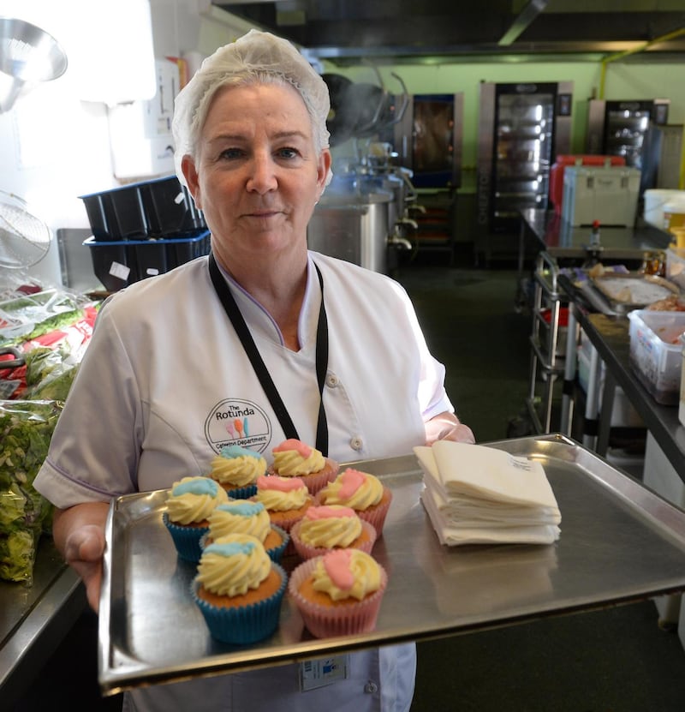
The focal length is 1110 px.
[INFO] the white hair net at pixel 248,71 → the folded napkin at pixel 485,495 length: 0.458 meters
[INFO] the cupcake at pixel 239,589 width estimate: 0.078 meters
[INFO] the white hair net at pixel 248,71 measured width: 0.163 meters
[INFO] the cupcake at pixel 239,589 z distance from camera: 0.893 meters
